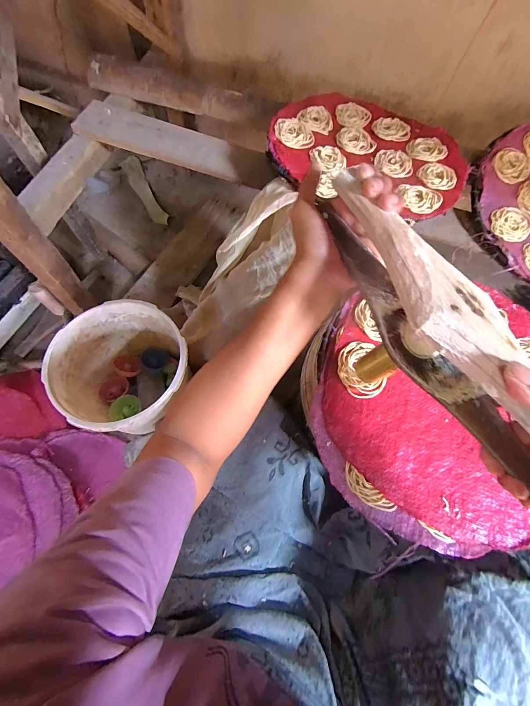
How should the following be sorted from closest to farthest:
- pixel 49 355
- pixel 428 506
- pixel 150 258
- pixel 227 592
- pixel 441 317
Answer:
1. pixel 441 317
2. pixel 428 506
3. pixel 227 592
4. pixel 49 355
5. pixel 150 258

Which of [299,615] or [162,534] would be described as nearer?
[162,534]

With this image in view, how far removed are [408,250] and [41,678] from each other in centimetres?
32.6

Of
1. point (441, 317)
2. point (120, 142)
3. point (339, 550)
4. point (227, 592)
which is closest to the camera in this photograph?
point (441, 317)

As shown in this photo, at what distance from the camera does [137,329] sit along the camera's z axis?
64.6 cm

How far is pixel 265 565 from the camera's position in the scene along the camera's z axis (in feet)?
1.36

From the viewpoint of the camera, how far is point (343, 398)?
377 mm

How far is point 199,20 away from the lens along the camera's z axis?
778 mm

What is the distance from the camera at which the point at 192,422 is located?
30.4 cm

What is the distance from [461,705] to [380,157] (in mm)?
737

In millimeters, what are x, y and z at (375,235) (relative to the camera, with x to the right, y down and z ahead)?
(89, -94, 246)

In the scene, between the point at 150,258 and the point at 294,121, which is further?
the point at 150,258

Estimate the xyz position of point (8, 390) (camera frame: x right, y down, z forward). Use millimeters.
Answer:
(-580, 85, 693)

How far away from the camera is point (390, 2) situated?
650mm

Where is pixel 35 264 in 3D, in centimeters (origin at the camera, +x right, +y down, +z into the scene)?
(-41.4, -16.0, 55.3)

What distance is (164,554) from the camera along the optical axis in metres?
0.23

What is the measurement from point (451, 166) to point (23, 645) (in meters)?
0.77

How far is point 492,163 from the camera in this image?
570 mm

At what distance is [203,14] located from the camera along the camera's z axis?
2.503 feet

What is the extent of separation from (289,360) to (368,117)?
576 millimetres

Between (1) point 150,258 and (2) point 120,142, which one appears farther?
(1) point 150,258

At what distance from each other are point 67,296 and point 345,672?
78.9 cm

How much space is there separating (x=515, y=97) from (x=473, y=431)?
88.9 centimetres
